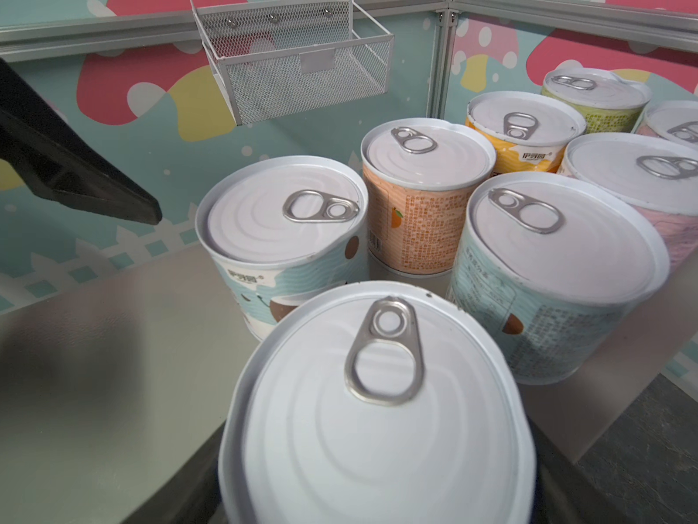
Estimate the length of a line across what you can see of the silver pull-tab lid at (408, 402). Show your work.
Real span ≈ 7.5 cm
Opposite edges: (231, 402), (521, 402)
Span in the image = 521 − 231 = 290 px
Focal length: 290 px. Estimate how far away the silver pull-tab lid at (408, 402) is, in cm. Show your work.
Depth = focal length × real span ÷ span in the image = 290 × 7.5 ÷ 290 = 7.5 cm
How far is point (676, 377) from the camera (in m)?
0.51
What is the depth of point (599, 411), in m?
0.13
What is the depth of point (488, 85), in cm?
63.1
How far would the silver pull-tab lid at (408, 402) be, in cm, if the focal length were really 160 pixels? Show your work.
Depth = focal length × real span ÷ span in the image = 160 × 7.5 ÷ 290 = 4.1 cm
